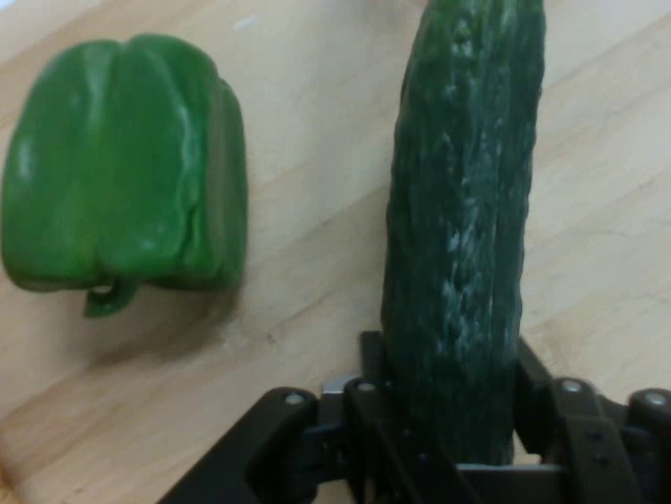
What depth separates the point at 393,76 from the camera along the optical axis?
0.208 m

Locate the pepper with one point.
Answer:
[122,180]

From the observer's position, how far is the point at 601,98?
210 mm

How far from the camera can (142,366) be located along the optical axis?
0.205 metres

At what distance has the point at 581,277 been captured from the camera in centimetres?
20.7

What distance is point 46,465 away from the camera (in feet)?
0.671

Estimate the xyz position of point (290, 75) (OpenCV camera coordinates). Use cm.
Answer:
(-1.5, -5.8, 20.9)

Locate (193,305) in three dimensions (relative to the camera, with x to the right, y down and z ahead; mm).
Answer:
(-46, 17, 206)

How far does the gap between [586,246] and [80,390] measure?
170mm

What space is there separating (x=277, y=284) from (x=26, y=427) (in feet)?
0.304

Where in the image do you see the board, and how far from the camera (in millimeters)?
(315, 95), 209 millimeters

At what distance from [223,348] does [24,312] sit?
66mm

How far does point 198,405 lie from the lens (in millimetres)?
204

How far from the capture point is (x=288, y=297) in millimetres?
205

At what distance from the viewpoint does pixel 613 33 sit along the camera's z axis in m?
0.212

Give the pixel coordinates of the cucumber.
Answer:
(461,240)

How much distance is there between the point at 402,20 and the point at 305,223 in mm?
74
